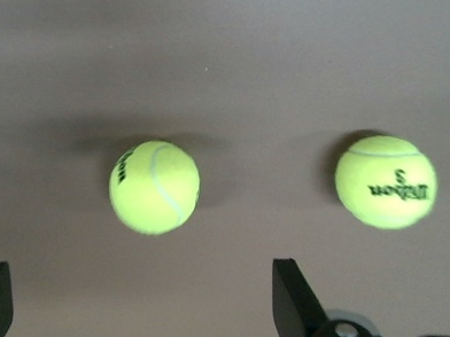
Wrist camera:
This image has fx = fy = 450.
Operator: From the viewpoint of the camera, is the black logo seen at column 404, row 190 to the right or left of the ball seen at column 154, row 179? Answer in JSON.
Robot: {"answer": "right"}
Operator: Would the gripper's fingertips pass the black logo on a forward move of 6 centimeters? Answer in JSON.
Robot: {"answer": false}
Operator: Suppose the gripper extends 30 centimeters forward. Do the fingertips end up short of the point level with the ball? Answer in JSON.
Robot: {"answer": false}
